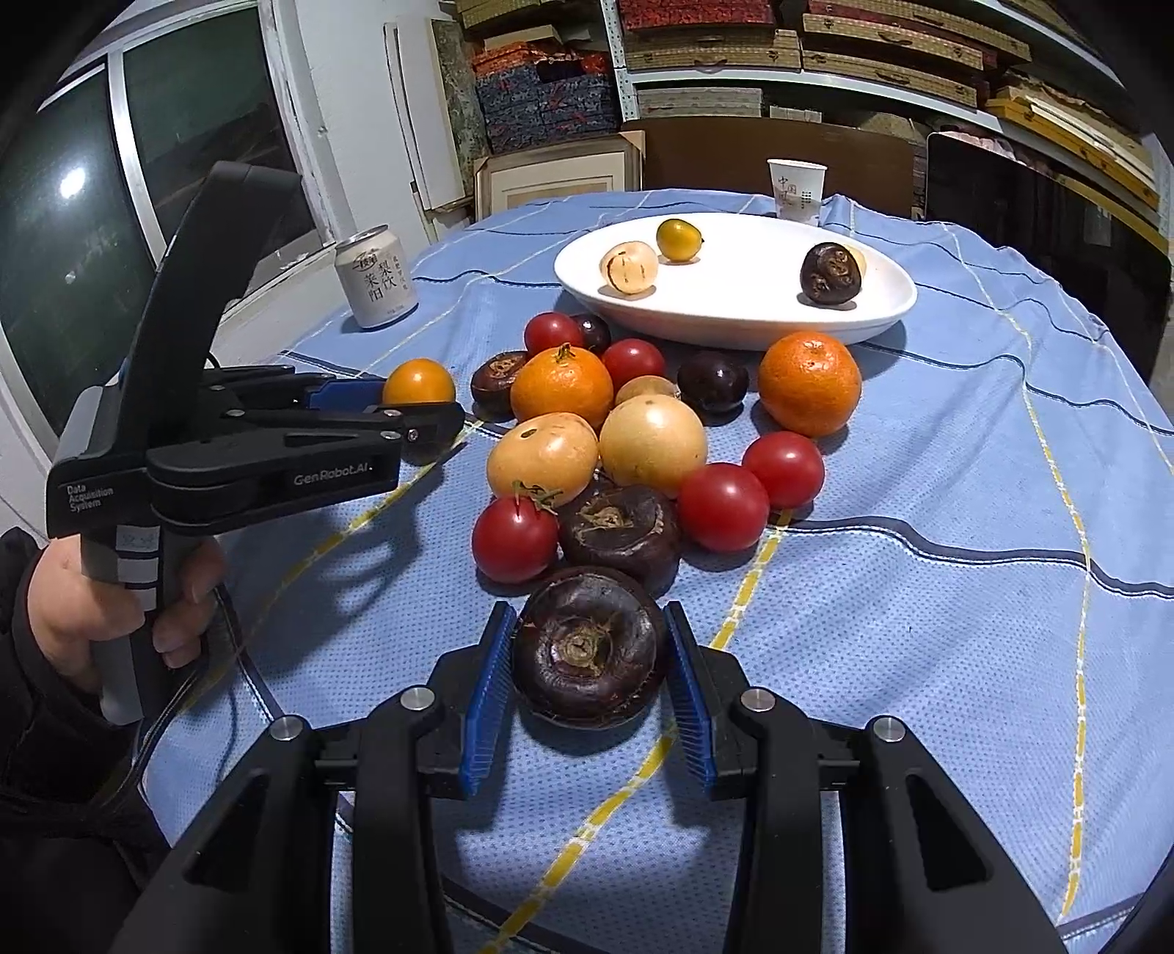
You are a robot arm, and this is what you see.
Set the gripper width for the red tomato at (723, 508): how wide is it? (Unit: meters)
0.031 m

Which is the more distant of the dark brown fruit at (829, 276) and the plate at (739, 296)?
the plate

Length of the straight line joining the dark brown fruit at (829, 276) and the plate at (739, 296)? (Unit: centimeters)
6.7 cm

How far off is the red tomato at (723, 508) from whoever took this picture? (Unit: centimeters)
13.9 cm

